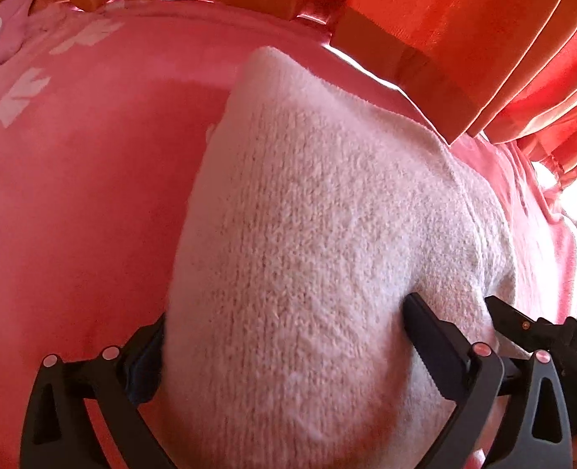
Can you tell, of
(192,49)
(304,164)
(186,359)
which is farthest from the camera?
(192,49)

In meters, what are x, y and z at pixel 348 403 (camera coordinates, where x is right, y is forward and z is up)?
(0.021, 0.074, -0.060)

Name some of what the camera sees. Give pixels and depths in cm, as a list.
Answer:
- small pale knitted garment [315, 244]: 9.0 cm
- pink fleece blanket [87, 202]: 12.0 cm

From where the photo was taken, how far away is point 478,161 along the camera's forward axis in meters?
0.309

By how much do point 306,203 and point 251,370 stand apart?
60 millimetres

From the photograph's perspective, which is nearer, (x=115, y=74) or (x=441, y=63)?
(x=115, y=74)

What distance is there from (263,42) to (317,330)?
12.43 inches

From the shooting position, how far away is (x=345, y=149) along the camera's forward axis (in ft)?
0.364

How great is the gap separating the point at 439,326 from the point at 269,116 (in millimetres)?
111

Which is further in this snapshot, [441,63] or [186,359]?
[441,63]

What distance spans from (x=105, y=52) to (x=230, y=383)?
32.2cm

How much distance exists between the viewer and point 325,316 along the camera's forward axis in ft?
0.264

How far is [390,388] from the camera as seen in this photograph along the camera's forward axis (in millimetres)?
85

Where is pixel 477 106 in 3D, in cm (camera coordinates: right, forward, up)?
(24.3, 23.2, 16.2)

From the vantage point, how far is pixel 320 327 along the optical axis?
7.8 centimetres

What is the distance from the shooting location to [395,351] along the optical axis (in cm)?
9.3

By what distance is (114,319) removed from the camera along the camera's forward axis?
0.339 ft

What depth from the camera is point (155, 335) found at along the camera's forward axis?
0.271ft
